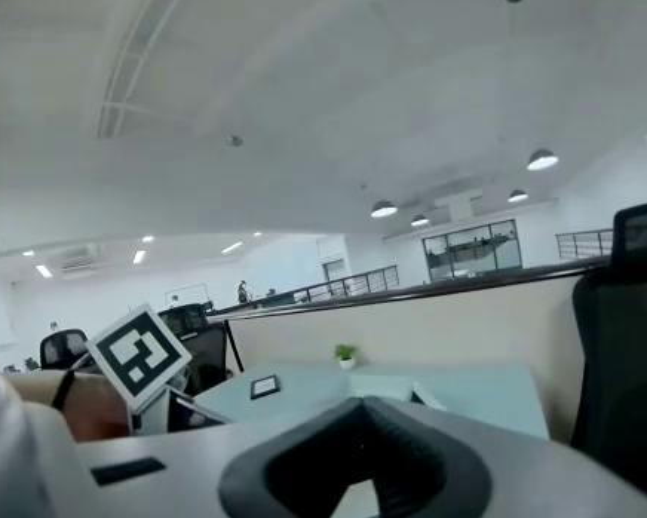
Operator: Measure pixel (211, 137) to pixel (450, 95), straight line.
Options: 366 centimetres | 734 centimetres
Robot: 366 centimetres
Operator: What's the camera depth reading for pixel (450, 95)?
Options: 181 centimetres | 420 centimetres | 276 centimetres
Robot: 276 centimetres
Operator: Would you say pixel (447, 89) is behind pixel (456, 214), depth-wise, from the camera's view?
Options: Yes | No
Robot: No
